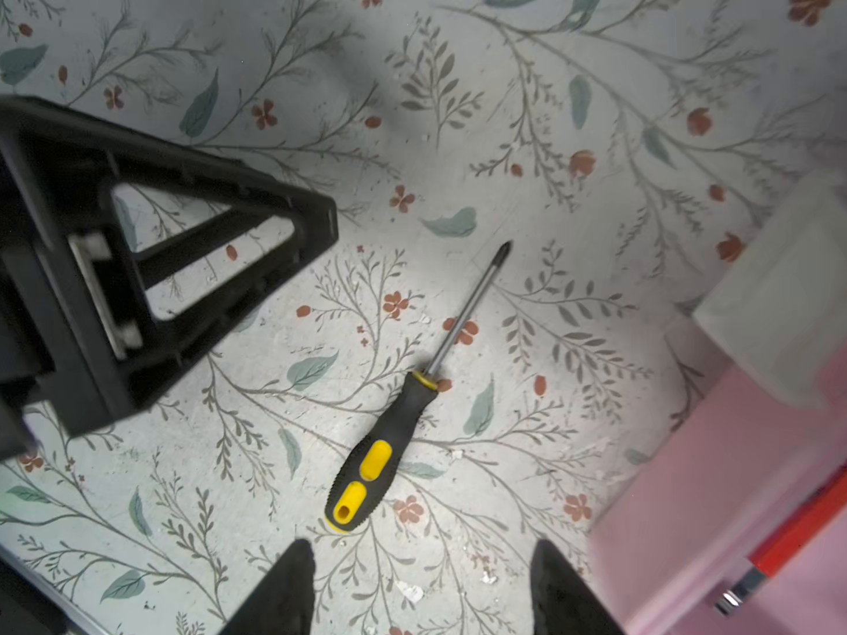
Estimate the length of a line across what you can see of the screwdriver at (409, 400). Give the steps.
Physical size: about 13.8 cm
Opposite edges: (335, 528), (482, 275)
Size in the image = sqrt((482 - 335)^2 + (528 - 275)^2) = 293 px
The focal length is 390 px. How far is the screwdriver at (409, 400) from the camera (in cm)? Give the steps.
Depth = focal length * physical size / size in the image = 390 * 13.8 / 293 = 18.4 cm
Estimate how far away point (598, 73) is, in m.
0.182
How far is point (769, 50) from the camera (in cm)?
17.3
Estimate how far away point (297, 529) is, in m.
0.221
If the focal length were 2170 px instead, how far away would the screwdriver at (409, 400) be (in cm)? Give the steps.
Depth = focal length * physical size / size in the image = 2170 * 13.8 / 293 = 102.2 cm
